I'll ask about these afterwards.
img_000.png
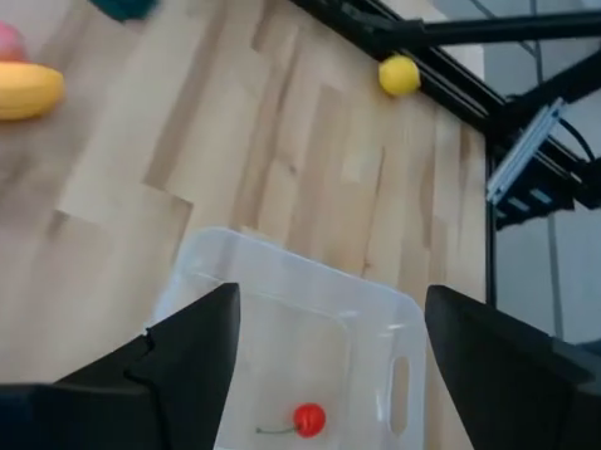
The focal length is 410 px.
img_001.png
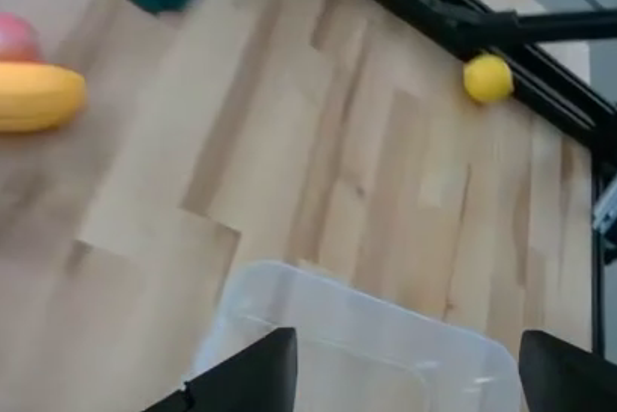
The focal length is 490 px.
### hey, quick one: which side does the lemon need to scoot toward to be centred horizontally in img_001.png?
left

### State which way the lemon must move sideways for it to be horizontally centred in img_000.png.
left

